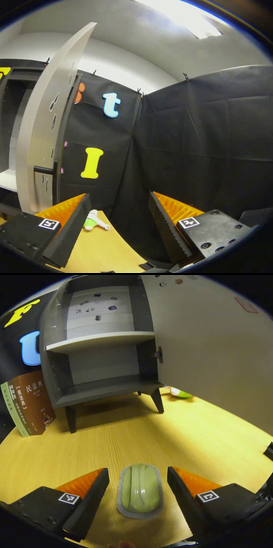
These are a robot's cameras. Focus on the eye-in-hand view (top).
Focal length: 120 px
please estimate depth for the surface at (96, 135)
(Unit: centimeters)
Around 100.4 centimeters
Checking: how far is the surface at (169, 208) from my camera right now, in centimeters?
Around 9.8 centimeters
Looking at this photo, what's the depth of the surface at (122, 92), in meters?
Around 1.205 meters
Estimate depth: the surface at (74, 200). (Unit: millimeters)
Around 108 millimeters
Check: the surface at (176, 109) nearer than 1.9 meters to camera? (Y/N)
Y
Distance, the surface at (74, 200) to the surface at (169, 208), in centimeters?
Around 10.4 centimeters
